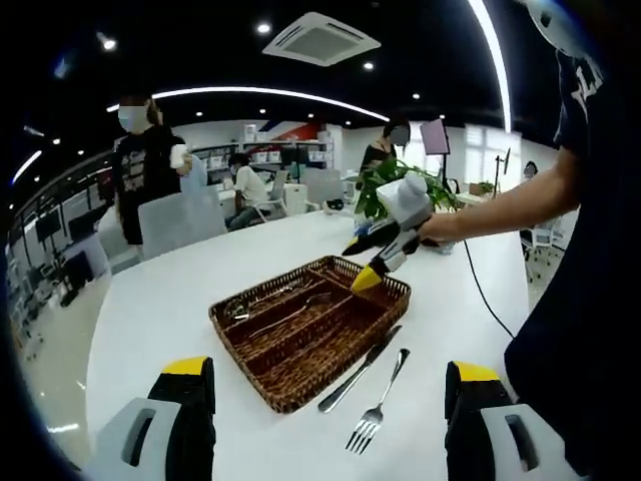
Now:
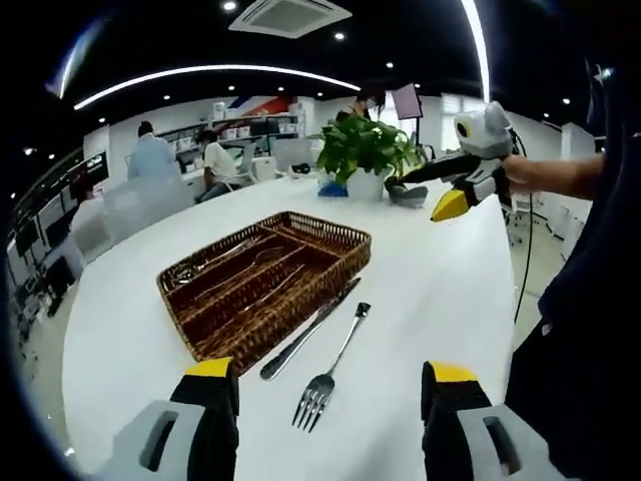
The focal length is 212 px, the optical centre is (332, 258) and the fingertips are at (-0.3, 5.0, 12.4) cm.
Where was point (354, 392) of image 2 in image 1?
[398, 421]
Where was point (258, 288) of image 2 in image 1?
[313, 332]
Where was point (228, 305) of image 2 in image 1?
[287, 346]
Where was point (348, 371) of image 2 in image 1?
[393, 405]
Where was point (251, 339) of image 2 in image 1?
[316, 379]
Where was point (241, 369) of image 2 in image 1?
[301, 402]
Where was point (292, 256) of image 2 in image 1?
[343, 304]
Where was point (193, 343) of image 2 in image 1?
[257, 378]
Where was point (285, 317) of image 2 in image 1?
[343, 361]
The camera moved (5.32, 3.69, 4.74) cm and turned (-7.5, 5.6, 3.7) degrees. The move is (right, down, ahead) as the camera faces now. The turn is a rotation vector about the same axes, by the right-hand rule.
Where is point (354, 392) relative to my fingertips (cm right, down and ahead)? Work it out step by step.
Match in image 1: (398, 421)
Lens distortion: too large to triangulate
Estimated depth: about 19.6 cm
Right of the camera: about 2.4 cm
Down from the camera: about 14.4 cm
From the fingertips = (right, down, depth) - fingertips = (2.4, 14.4, 19.6) - (-0.3, 5.0, 12.4) = (2.7, 9.4, 7.2) cm
Between the fingers? no
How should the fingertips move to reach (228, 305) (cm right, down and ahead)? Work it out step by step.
Match in image 1: (287, 346)
Lens distortion: too large to triangulate
Estimated depth: about 27.0 cm
Right of the camera: about -14.7 cm
Down from the camera: about 6.6 cm
From the fingertips = (right, down, depth) - fingertips = (-14.7, 6.6, 27.0) - (-0.3, 5.0, 12.4) = (-14.4, 1.6, 14.6) cm
Between the fingers? no
